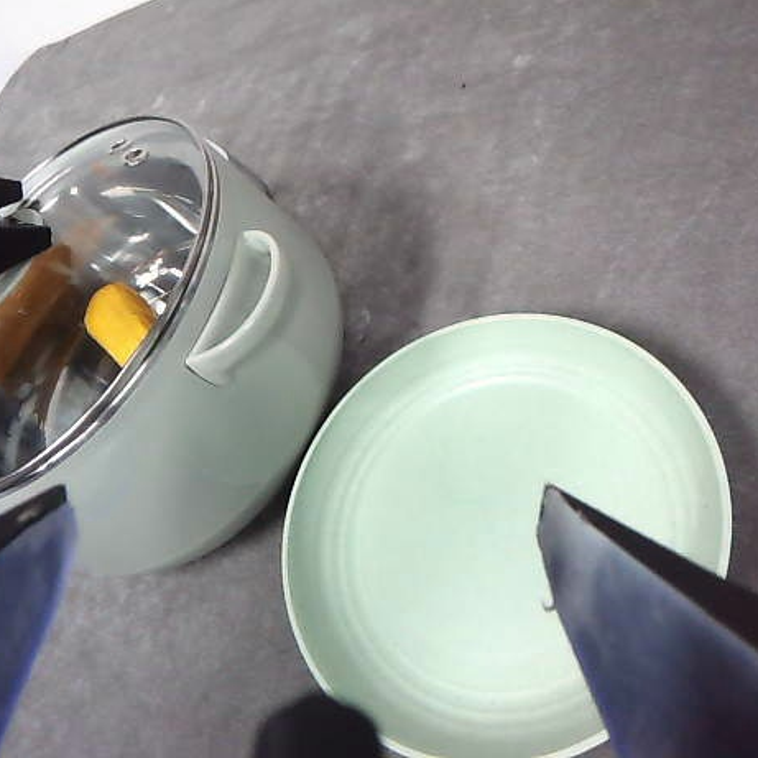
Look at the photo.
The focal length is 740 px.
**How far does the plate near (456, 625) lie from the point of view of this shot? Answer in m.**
Approximately 0.084 meters.

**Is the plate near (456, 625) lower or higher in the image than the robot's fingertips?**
Lower.

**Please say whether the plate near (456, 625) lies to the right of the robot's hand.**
Yes.

